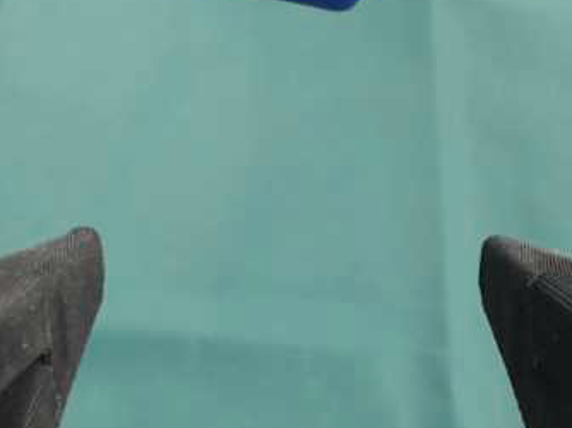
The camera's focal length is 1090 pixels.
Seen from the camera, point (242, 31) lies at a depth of 0.58 meters.
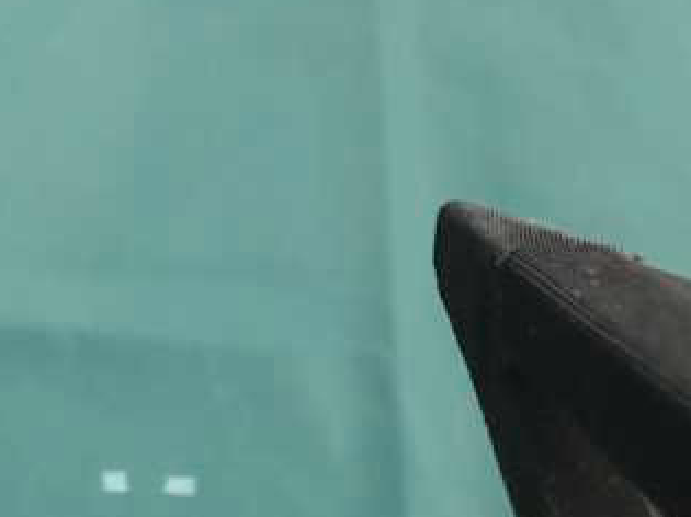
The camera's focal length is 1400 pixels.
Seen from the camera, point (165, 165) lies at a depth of 0.50 meters.
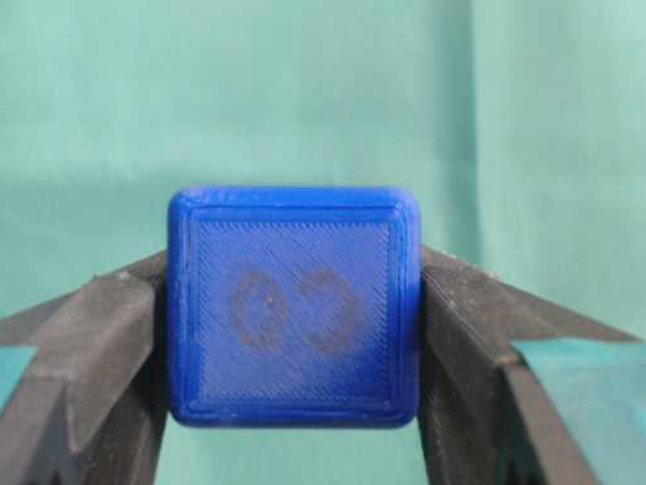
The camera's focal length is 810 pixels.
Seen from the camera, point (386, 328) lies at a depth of 0.13 meters.
